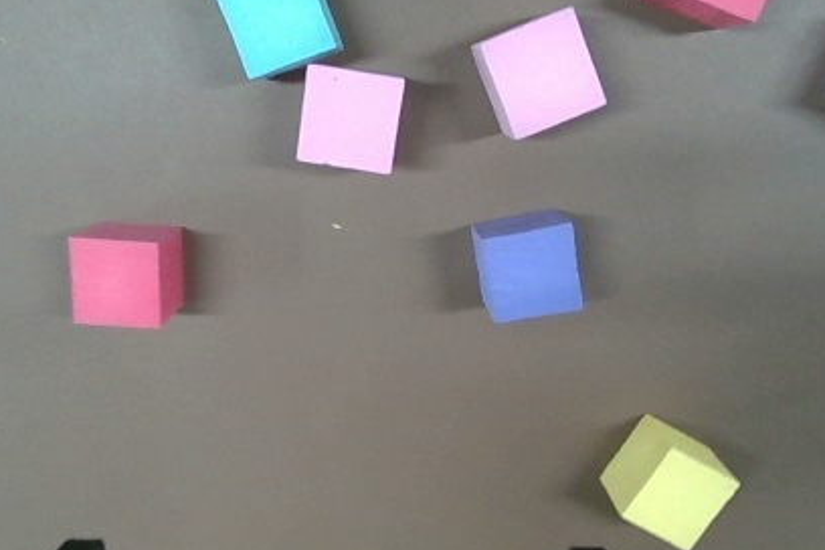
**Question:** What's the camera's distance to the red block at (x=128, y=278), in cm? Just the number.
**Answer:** 51.2

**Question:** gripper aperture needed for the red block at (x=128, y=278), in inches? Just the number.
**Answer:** 3.0

